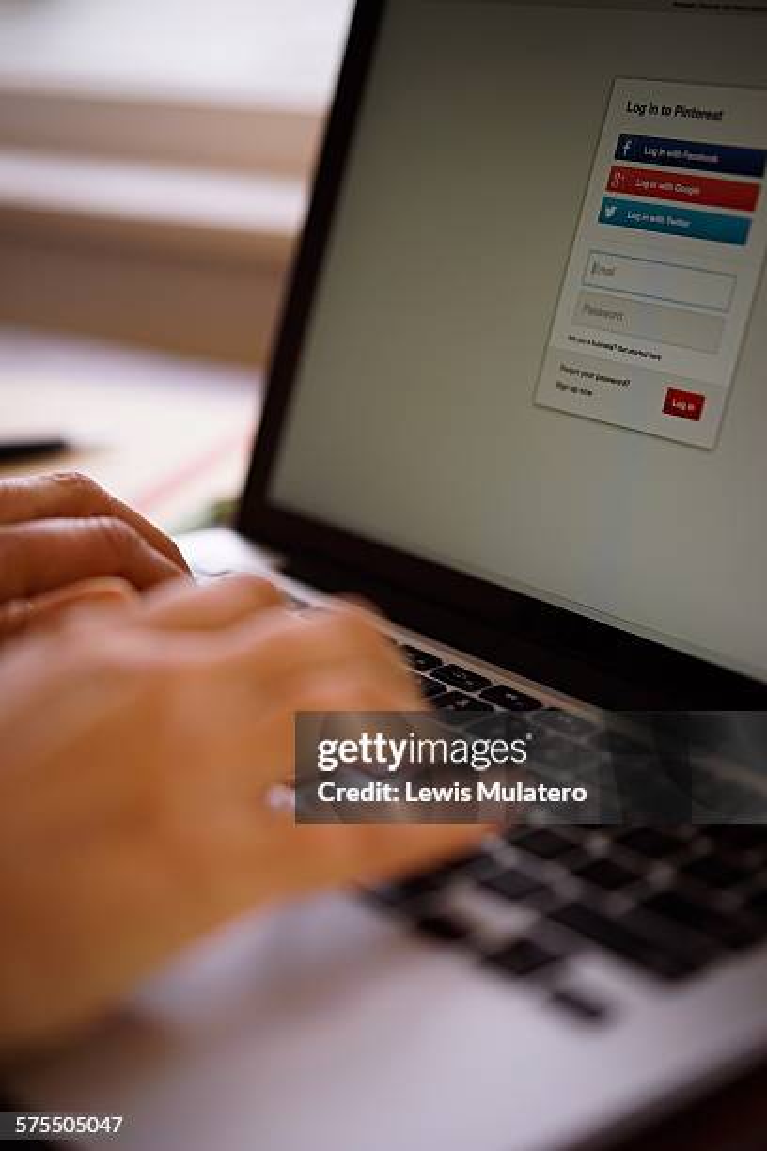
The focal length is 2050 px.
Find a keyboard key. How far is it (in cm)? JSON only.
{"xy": [626, 941], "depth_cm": 48.1}
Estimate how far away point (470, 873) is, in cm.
50.4
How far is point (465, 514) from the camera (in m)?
0.69
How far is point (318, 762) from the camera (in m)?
0.52
